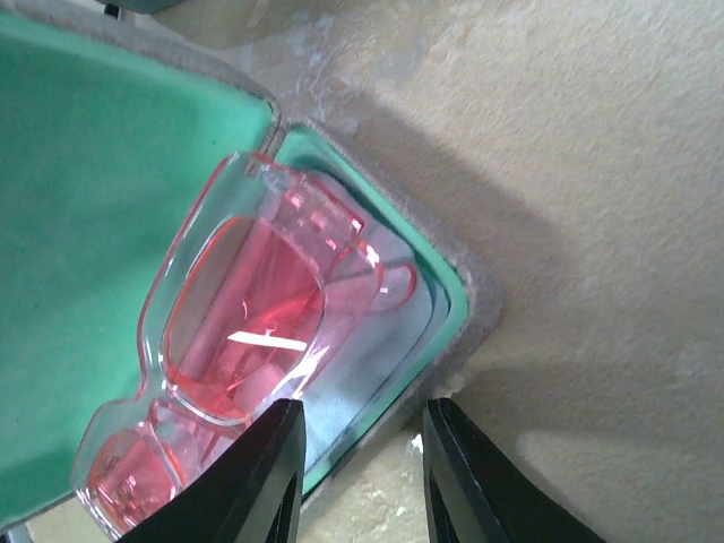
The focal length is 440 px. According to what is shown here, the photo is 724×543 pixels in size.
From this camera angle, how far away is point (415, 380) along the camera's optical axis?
0.310 feet

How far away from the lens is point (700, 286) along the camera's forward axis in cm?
6.9

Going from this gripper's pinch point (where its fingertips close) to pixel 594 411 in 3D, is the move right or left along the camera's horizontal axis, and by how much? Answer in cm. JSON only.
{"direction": "right", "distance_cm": 4.1}

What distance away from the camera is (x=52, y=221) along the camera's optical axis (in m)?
0.095

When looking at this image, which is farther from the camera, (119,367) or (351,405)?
(119,367)

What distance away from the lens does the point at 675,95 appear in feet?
0.233

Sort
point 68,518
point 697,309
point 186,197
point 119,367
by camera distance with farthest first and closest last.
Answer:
point 68,518, point 119,367, point 186,197, point 697,309

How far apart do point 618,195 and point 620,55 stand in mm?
24

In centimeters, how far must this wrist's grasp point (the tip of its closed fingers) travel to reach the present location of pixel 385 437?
1.3

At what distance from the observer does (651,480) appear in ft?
0.238

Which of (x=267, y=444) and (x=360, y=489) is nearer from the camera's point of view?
(x=267, y=444)

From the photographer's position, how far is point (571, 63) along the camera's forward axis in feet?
0.265

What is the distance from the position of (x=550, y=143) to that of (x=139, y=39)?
0.078 metres

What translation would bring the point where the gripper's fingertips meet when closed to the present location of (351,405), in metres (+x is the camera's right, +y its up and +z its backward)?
(-0.003, 0.001, -0.010)

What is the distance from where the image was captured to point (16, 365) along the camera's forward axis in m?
0.117

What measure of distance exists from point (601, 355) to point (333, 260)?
0.053m

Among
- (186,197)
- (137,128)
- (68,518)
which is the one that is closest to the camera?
(137,128)

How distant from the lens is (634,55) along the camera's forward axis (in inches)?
2.93

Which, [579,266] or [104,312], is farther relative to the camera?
[104,312]

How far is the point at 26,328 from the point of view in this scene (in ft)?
0.363

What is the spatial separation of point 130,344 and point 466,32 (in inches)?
5.06

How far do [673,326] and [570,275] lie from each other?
0.018m

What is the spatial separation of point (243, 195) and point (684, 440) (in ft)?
0.308

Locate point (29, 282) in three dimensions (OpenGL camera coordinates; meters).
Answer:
(-0.078, -0.003, -0.102)

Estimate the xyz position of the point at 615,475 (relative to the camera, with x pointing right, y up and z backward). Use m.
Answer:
(0.044, -0.036, -0.076)

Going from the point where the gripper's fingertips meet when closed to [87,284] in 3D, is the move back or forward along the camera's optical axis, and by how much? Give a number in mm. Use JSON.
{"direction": "forward", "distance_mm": 18}

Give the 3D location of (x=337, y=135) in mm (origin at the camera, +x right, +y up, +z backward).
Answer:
(-6, 34, -112)
